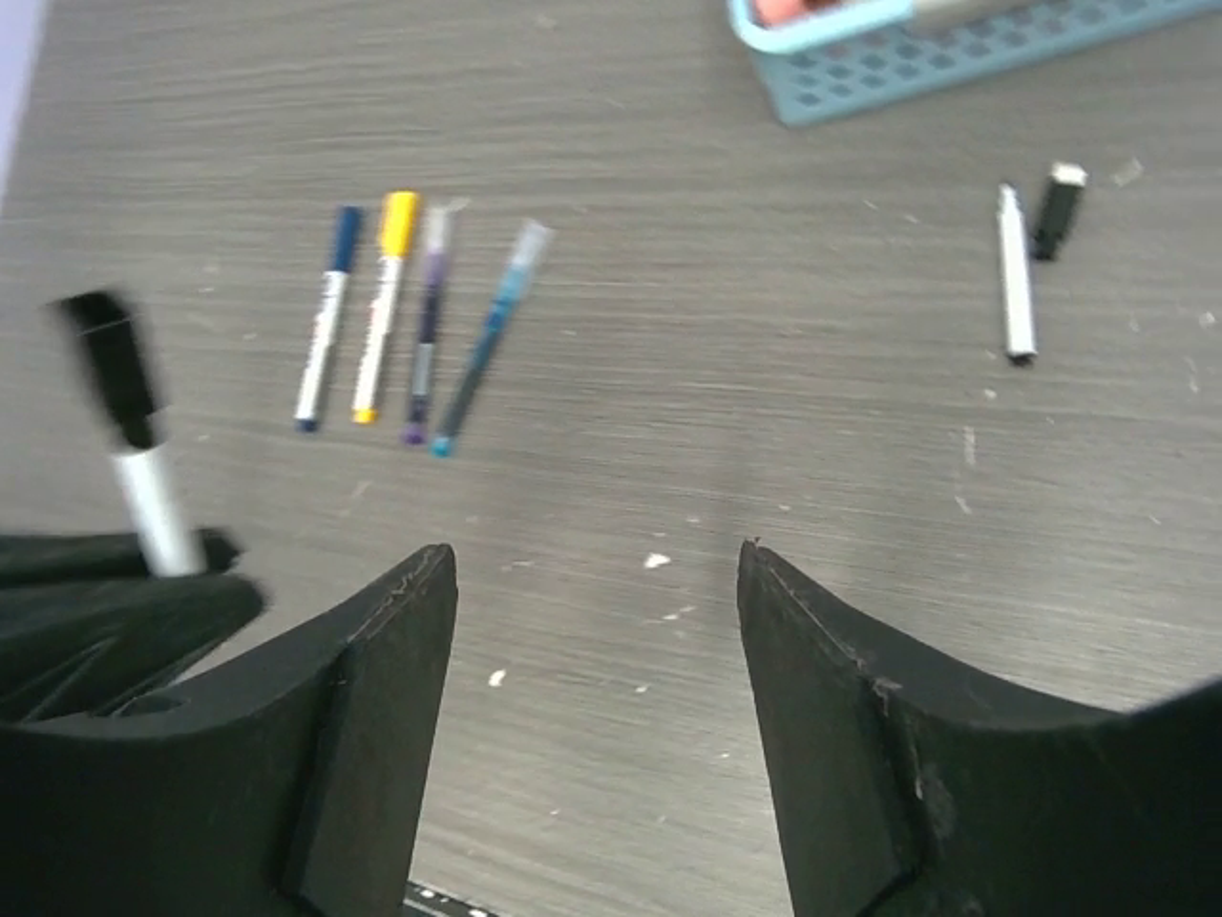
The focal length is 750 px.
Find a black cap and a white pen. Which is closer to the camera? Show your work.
Black cap: pixel (100, 319), depth ≈ 14.1 cm
White pen: pixel (1012, 234), depth ≈ 33.0 cm
Comparison: 14.1 < 33.0
Answer: black cap
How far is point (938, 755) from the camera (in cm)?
6.0
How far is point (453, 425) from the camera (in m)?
0.418
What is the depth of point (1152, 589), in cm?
30.1
